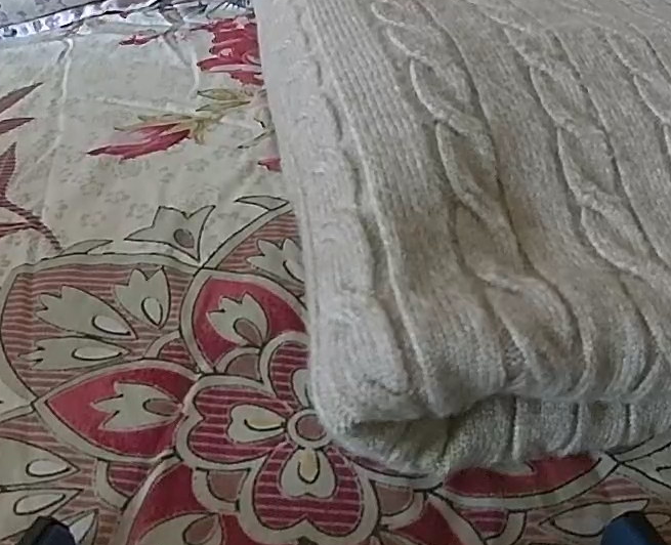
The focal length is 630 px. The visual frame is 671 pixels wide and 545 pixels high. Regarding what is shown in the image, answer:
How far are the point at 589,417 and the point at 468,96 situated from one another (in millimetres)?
70

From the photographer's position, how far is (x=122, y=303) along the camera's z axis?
15.6 centimetres

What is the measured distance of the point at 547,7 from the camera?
16.5cm

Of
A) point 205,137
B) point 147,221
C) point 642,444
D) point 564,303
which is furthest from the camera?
point 205,137

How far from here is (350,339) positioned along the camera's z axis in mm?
99

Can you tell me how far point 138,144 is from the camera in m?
0.21

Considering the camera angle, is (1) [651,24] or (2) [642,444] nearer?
(2) [642,444]

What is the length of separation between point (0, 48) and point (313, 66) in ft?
0.81

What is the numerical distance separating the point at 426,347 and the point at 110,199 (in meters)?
0.13

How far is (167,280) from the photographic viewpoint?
16.1 cm

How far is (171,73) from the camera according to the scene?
25.4cm

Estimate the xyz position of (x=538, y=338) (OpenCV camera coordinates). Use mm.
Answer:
(32, 10, 96)

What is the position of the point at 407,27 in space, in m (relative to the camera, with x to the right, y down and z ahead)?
(0.017, -0.061, 0.147)

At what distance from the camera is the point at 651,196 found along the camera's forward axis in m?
0.12

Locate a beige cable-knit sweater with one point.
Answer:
(613, 216)

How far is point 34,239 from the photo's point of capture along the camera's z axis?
7.00 inches

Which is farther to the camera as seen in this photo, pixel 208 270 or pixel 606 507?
pixel 208 270

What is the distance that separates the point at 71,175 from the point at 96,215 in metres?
0.03
